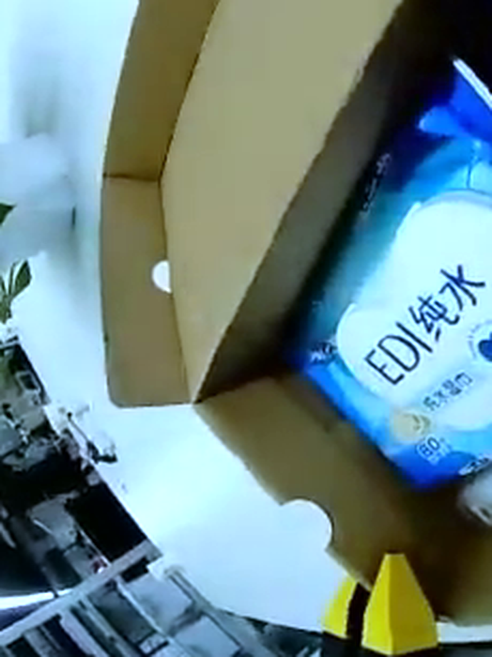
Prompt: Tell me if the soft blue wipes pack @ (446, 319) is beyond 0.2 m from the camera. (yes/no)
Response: No.

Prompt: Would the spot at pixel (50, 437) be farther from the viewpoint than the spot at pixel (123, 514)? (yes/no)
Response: Yes.

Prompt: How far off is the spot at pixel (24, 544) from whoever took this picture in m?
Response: 5.37

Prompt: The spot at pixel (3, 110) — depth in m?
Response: 0.63

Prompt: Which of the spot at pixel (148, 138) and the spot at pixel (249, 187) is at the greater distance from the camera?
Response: spot at pixel (148, 138)

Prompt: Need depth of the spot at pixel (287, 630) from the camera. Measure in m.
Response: 2.15

